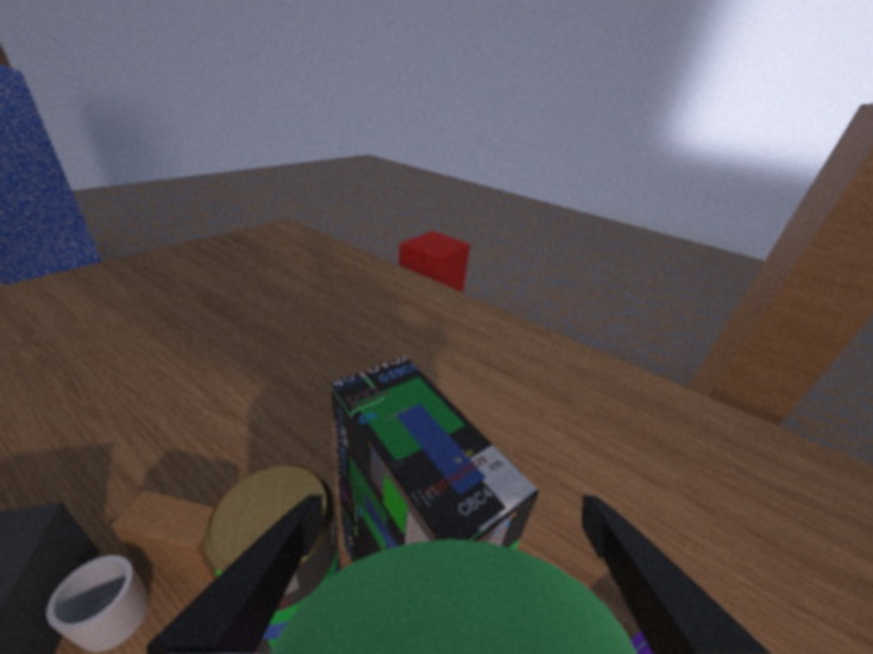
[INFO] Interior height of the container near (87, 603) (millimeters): 38
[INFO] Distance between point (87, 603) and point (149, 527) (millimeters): 60
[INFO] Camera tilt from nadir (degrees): 56
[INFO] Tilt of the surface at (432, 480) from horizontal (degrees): 0
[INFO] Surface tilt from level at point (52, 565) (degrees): 90
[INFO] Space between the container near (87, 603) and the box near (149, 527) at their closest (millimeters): 12
